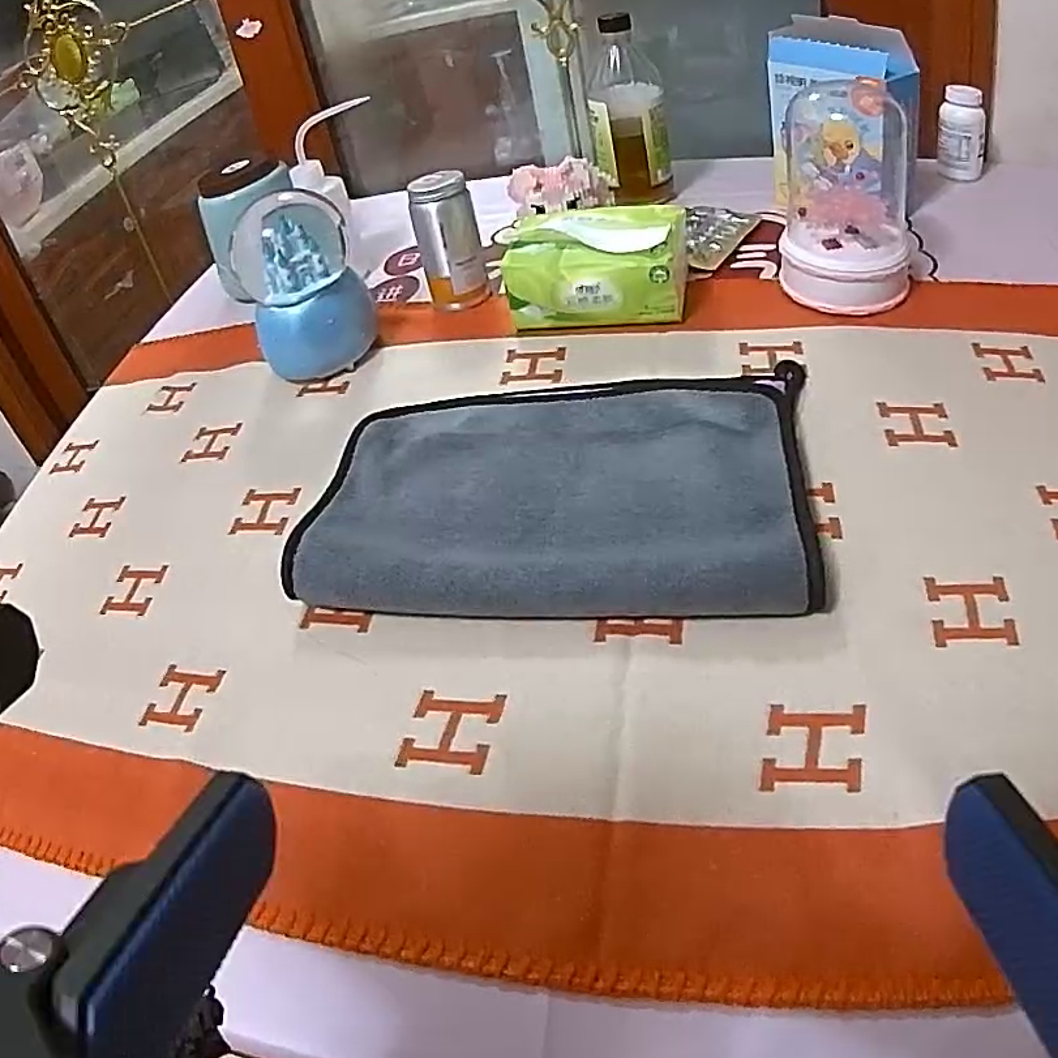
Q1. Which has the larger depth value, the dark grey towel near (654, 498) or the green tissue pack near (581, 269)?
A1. green tissue pack

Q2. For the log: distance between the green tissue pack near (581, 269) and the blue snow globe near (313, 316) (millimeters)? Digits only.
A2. 212

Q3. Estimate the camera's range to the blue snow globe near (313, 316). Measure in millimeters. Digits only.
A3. 578

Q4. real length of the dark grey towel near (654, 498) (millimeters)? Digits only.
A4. 300

